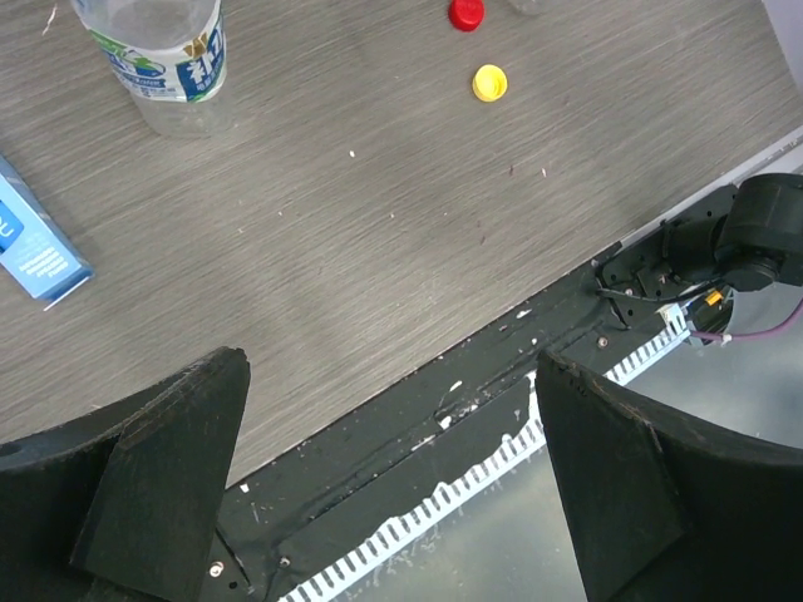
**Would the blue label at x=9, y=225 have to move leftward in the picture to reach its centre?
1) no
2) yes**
1

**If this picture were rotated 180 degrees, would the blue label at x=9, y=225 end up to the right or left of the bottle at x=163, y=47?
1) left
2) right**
2

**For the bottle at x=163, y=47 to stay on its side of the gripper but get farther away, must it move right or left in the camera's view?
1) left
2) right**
1

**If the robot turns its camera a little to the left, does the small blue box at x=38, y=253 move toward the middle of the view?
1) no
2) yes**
2

